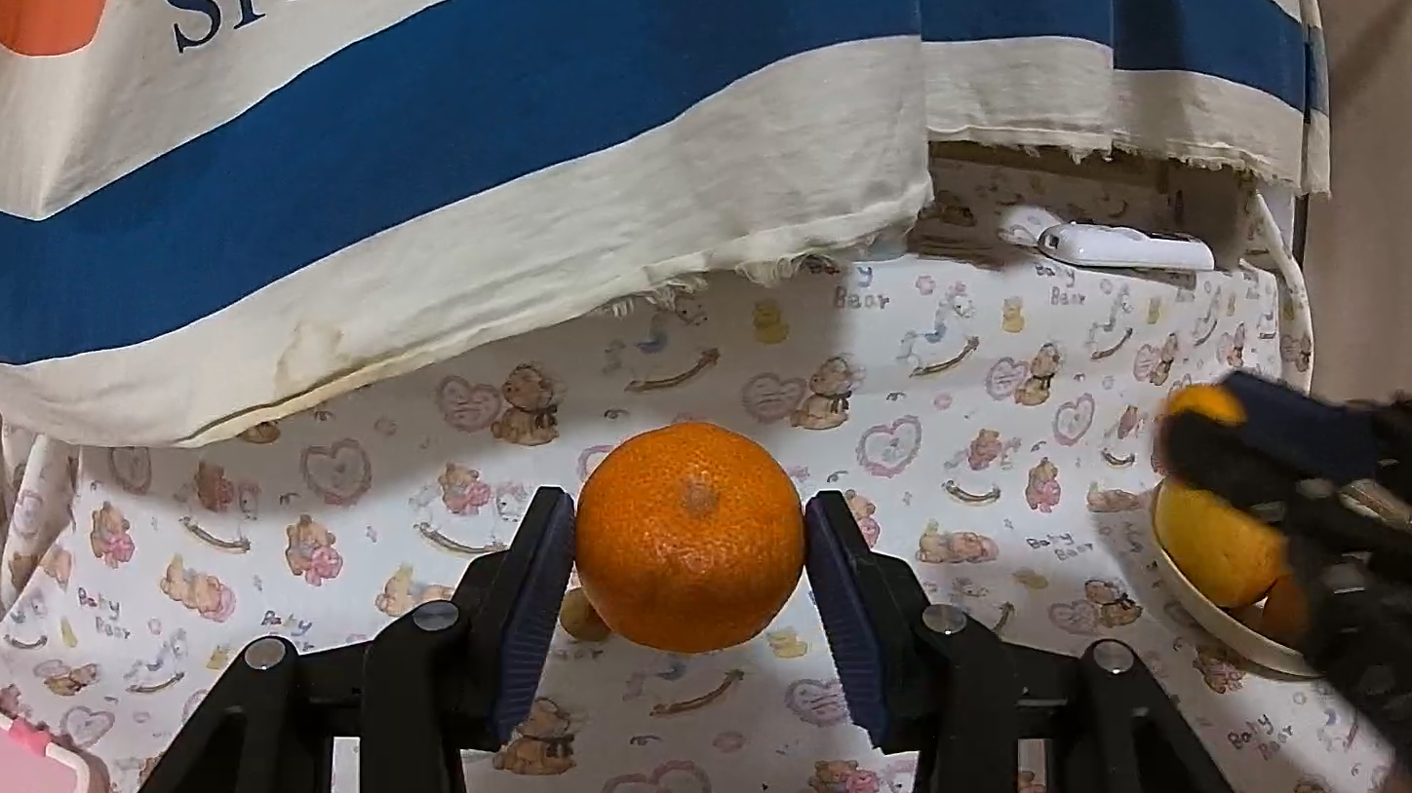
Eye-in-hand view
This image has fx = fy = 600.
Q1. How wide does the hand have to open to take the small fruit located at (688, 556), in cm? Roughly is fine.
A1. 4 cm

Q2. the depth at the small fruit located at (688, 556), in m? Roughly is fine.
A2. 0.10 m

